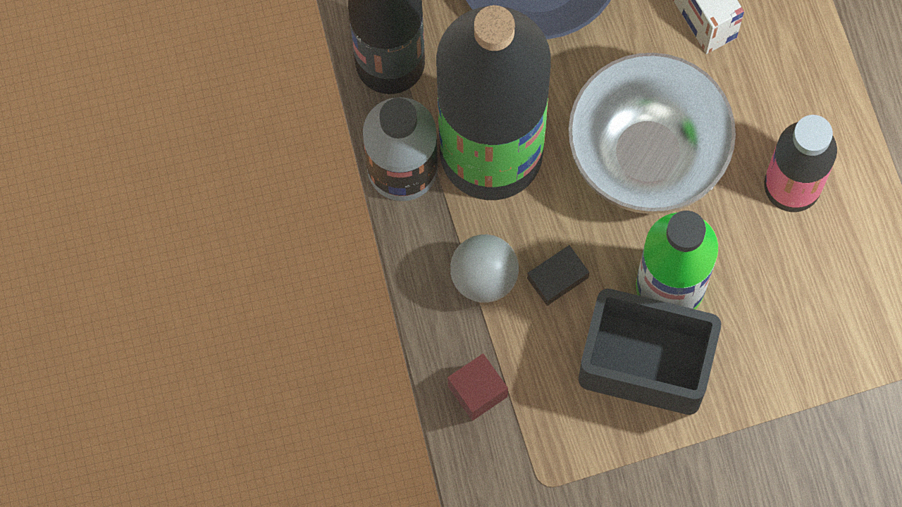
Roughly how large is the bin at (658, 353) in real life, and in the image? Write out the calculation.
Physical size ≈ 10.2 cm
Edge pixels: (588, 336), (711, 367)
Size in the image = √((711 - 588)² + (367 - 336)²) = 127 px
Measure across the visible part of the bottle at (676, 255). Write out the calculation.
Physical size ≈ 5.7 cm
Edge pixels: (643, 247), (714, 265)
Size in the image = √((714 - 643)² + (265 - 247)²) = 73 px
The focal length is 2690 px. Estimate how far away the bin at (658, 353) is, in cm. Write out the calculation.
Depth = focal length · physical size / size in the image = 2690 · 10.2 / 127 = 216.0 cm
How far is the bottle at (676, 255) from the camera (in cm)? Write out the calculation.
Depth = focal length · physical size / size in the image = 2690 · 5.7 / 73 = 210.0 cm
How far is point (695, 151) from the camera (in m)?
2.272
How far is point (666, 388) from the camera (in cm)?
216.3
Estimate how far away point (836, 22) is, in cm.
231.0
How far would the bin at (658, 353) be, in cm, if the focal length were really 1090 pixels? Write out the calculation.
Depth = focal length · physical size / size in the image = 1090 · 10.2 / 127 = 87.5 cm
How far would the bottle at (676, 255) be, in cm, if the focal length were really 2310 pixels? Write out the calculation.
Depth = focal length · physical size / size in the image = 2310 · 5.7 / 73 = 180.4 cm
